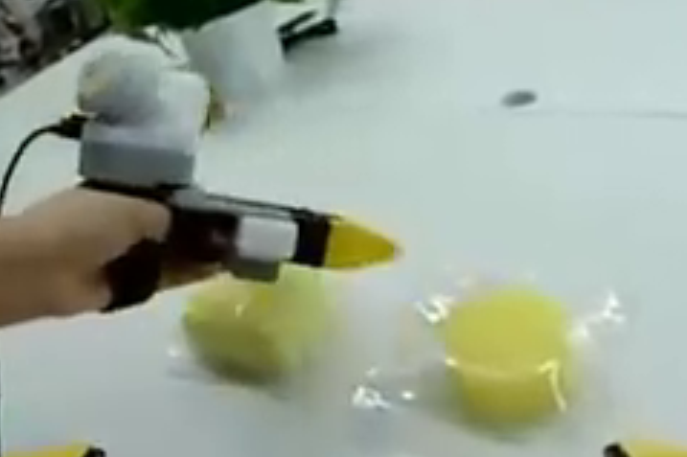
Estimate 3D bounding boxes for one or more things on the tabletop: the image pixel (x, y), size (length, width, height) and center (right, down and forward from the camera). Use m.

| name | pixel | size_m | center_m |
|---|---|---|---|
| yellow round sponge | [510, 360] | [0.067, 0.067, 0.038] | [0.093, 0.075, 0.325] |

